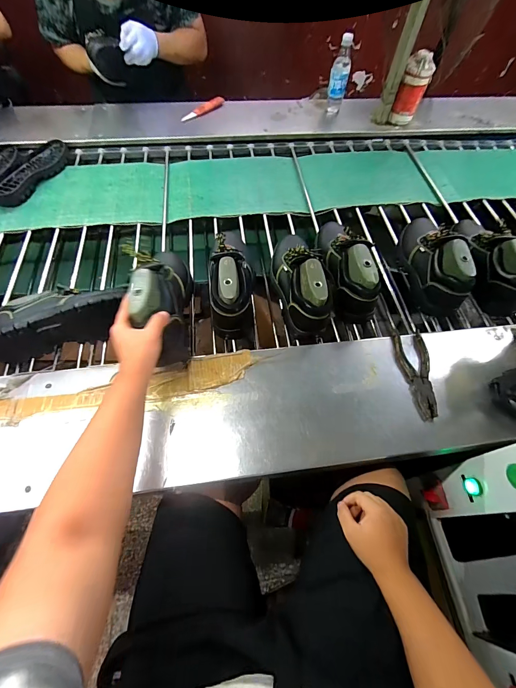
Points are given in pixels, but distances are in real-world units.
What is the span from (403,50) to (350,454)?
4.149ft

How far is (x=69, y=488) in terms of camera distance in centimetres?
36.3

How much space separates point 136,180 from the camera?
1.018 meters

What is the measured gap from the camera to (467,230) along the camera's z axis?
0.874 m

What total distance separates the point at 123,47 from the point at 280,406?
136.0 cm

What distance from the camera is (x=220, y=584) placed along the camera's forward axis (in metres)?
0.524

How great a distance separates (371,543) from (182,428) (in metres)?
0.347

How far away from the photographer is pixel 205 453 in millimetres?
555

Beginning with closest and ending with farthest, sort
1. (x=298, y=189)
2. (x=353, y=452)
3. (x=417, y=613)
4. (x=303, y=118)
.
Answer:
(x=417, y=613) → (x=353, y=452) → (x=298, y=189) → (x=303, y=118)

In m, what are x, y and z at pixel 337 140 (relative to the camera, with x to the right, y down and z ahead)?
(0.296, -0.761, 1.190)

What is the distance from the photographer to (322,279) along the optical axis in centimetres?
63.5

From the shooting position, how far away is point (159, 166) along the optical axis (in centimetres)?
106.5

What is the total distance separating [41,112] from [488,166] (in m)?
1.721

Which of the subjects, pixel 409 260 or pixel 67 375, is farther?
pixel 409 260

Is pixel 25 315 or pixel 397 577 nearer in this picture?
pixel 397 577

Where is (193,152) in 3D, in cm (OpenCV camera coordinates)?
(-23.0, -67.6, 112.6)

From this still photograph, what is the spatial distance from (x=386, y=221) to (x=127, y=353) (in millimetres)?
841

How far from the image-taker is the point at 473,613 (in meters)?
0.667

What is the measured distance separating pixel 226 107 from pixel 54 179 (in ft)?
2.286

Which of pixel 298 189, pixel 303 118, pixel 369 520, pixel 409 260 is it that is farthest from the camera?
pixel 303 118

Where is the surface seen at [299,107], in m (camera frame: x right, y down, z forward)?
(0.164, -0.928, 1.251)

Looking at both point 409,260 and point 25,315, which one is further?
point 409,260

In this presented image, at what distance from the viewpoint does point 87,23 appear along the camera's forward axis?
1229 mm
